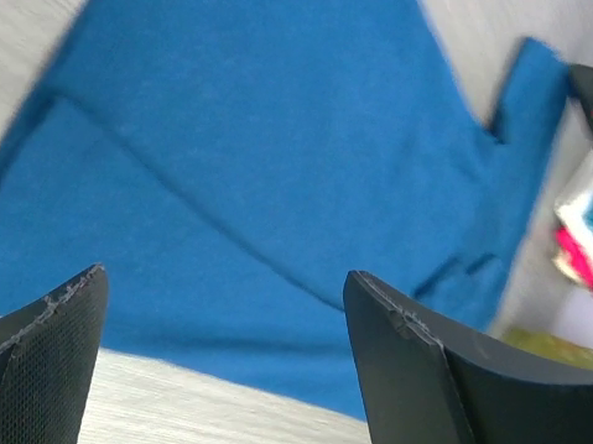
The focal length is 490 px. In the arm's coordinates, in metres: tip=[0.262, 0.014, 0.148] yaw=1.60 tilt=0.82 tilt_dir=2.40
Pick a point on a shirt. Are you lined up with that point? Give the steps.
Shirt: at (115, 81)
Going straight down, the gripper lands at: (76, 182)
Offset right in the picture: about 0.025 m
Offset up in the picture: about 0.050 m
Picture right, in the arm's axes = (cos(yaw), sin(yaw)) = (cos(1.60), sin(1.60)) = (-0.029, 1.000)
Picture up, in the arm's axes = (-sin(yaw), cos(yaw)) = (-1.000, -0.029)
Move = offset right * picture right + offset up * picture up = 0.025 * (-0.029, 1.000) + 0.050 * (-1.000, -0.029) = (-0.051, 0.024) m
New position = tip + move = (0.262, 0.014) + (-0.051, 0.024) = (0.211, 0.038) m
Distance to move = sqrt((-0.051)^2 + 0.024^2) = 0.056 m
Lined up (within 0.02 m)? 0.056 >= 0.02, so no
